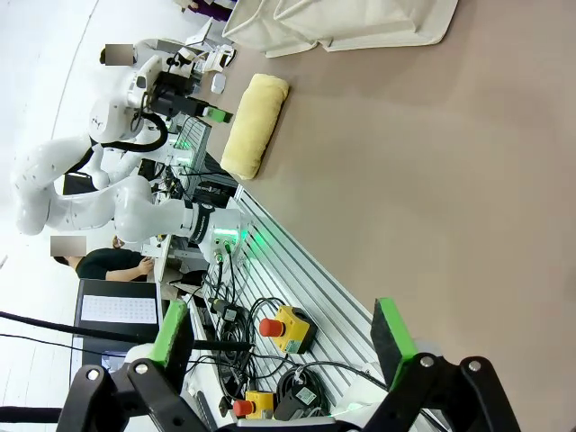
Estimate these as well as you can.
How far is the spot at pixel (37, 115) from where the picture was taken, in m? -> About 3.525 m from the camera.
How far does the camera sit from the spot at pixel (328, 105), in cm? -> Approximately 49.9 cm.
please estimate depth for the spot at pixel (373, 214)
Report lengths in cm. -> It's 37.1 cm away.
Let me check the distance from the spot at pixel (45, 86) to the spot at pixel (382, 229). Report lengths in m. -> Around 5.127 m.
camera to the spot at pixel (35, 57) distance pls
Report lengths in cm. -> It's roughly 319.9 cm from the lens.
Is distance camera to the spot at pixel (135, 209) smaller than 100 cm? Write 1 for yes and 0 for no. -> 1
